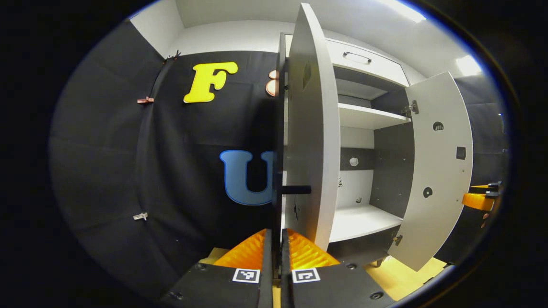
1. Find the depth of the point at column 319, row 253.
82 millimeters
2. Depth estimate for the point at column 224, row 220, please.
499 millimeters
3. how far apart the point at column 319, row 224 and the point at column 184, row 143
531 millimeters
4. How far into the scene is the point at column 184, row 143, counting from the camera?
484 millimeters
